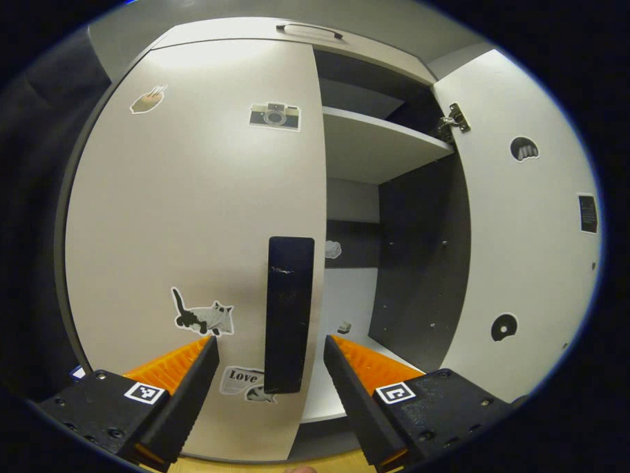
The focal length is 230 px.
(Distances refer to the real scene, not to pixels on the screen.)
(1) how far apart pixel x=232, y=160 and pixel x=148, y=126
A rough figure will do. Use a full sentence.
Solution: Measured point to point, pixel x=232, y=160 and pixel x=148, y=126 are 10 centimeters apart.
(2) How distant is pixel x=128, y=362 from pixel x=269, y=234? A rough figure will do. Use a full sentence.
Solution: The 3D distance between pixel x=269, y=234 and pixel x=128, y=362 comes to 20 centimeters.
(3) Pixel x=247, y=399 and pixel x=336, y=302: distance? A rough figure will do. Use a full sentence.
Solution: The estimated distance from pixel x=336, y=302 to pixel x=247, y=399 is 40 centimeters.
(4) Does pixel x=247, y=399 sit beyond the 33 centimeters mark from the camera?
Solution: no
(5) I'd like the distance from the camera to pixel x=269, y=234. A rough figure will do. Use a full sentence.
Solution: The camera sees pixel x=269, y=234 at a depth of 17 centimeters.
